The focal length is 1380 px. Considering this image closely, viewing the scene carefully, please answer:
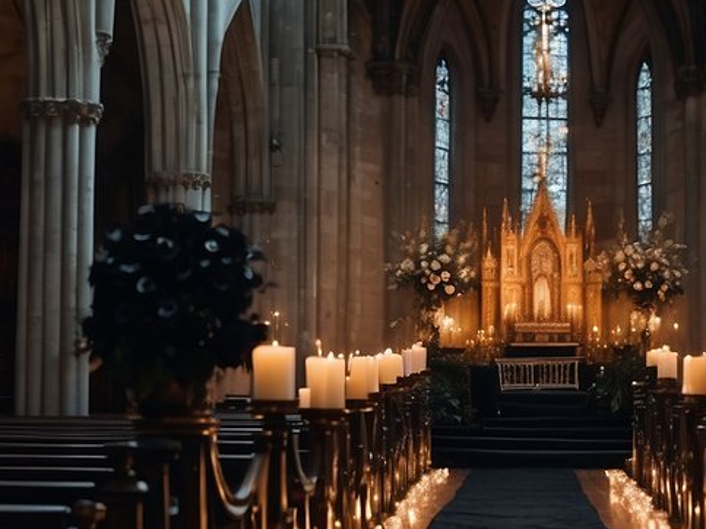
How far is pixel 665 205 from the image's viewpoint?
31.3 metres

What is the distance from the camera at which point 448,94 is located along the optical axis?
33532 mm

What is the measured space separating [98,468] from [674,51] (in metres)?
25.7

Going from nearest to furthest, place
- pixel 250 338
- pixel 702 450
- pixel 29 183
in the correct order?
1. pixel 250 338
2. pixel 702 450
3. pixel 29 183

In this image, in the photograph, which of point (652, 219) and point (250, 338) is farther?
point (652, 219)

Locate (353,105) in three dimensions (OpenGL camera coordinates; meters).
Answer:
(0.03, 3.15, -27.94)

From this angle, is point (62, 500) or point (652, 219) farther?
point (652, 219)

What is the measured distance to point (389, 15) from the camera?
29341mm

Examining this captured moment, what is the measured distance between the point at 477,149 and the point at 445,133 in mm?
944

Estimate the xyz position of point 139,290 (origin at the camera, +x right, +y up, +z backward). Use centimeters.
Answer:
(-73, -9, -491)

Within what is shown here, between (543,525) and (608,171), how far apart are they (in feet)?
78.2

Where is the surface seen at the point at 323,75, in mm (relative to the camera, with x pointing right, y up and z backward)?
(-436, 2983, -22224)

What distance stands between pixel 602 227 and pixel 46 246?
20.7 metres

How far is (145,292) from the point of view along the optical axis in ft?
16.1

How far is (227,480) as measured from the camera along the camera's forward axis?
24.3 feet

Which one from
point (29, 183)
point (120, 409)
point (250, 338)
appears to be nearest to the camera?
point (250, 338)

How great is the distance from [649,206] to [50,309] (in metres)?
20.4

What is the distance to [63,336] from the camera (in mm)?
14309

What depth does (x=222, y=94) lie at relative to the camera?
23034 mm

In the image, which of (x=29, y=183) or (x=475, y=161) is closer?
(x=29, y=183)

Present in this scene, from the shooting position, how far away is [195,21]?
1831 cm

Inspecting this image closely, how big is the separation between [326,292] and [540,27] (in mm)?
10836

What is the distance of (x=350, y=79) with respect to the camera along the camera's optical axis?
90.5ft
